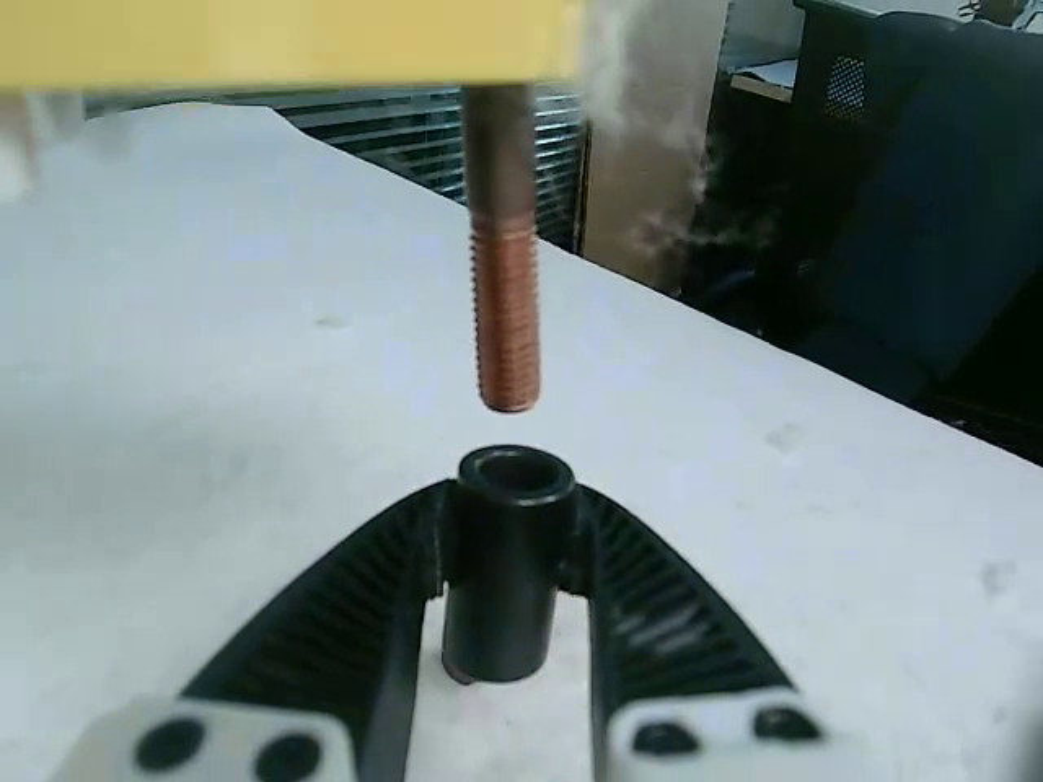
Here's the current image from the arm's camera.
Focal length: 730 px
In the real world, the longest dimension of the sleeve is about 1.6 inches.
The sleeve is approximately 0.8 inches in width.
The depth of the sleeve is 4.8 inches.
